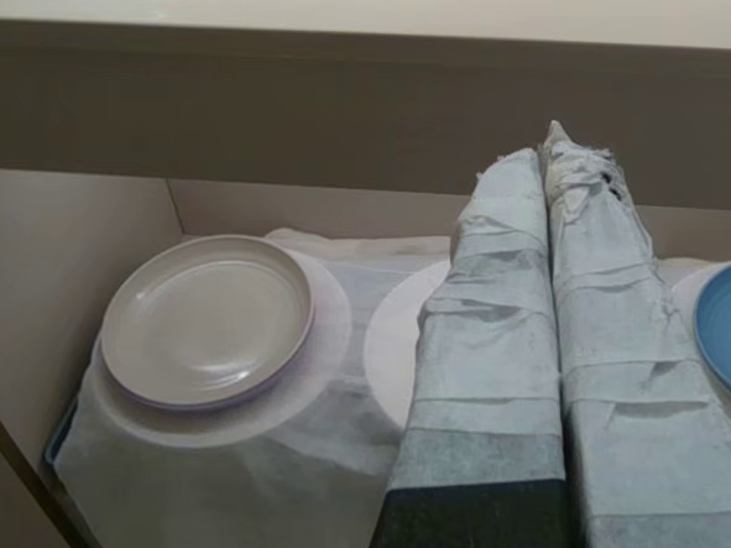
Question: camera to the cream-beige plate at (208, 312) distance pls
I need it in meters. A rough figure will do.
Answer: 0.76

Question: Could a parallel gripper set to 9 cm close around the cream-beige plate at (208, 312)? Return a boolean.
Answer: False

